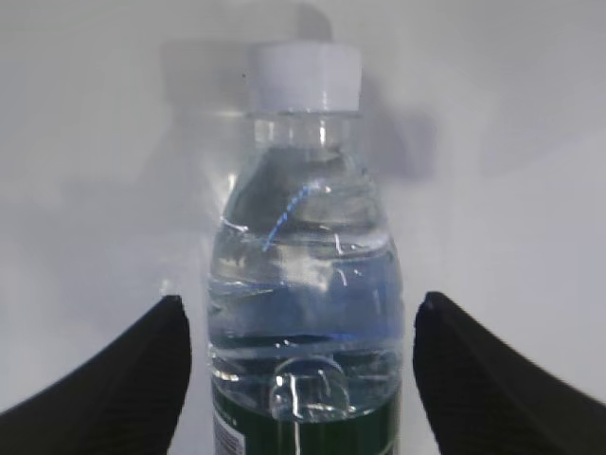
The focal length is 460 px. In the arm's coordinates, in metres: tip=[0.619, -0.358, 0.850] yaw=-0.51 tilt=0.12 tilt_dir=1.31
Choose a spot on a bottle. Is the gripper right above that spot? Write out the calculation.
Bottle: pixel (314, 388)
Going straight down, the gripper lands at: (301, 252)
Error right in the picture ≈ 0.004 m
Error up in the picture ≈ -0.023 m
Picture right, in the arm's axes = (cos(yaw), sin(yaw)) = (cos(-0.51), sin(-0.51)) = (0.873, -0.488)
Picture up, in the arm's axes = (-sin(yaw), cos(yaw)) = (0.488, 0.873)
Move = error right * picture right + error up * picture up = 0.004 * (0.873, -0.488) + (-0.023) * (0.488, 0.873) = (-0.008, -0.022) m
New position = tip + move = (0.619, -0.358) + (-0.008, -0.022) = (0.611, -0.380) m
Distance to move = sqrt((-0.008)^2 + (-0.022)^2) = 0.023 m
Lined up (within 0.02 m)? 0.023 >= 0.02, so no
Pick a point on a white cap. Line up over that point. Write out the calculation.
White cap: pixel (295, 76)
Going straight down, the gripper lands at: (301, 252)
Error right in the picture ≈ -0.003 m
Error up in the picture ≈ 0.056 m
Picture right, in the arm's axes = (cos(yaw), sin(yaw)) = (cos(-0.51), sin(-0.51)) = (0.873, -0.488)
Picture up, in the arm's axes = (-sin(yaw), cos(yaw)) = (0.488, 0.873)
Move = error right * picture right + error up * picture up = -0.003 * (0.873, -0.488) + 0.056 * (0.488, 0.873) = (0.025, 0.050) m
New position = tip + move = (0.619, -0.358) + (0.025, 0.050) = (0.644, -0.308) m
Distance to move = sqrt(0.025^2 + 0.050^2) = 0.056 m
Lined up to begin with (within 0.02 m)? 0.056 >= 0.02, so no
